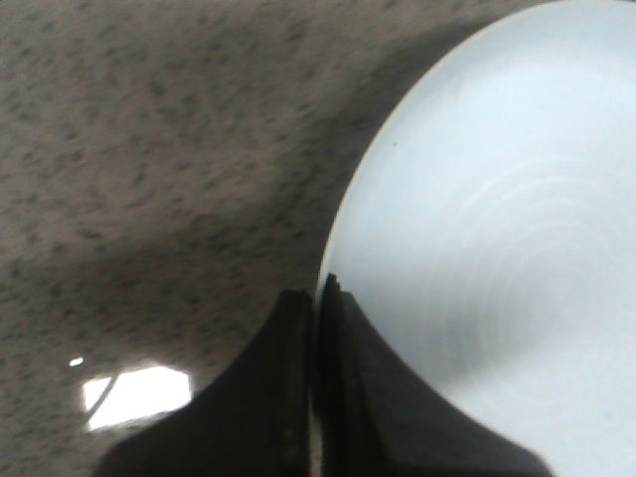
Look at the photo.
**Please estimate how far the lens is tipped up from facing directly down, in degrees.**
7°

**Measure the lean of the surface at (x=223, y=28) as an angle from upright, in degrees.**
90°

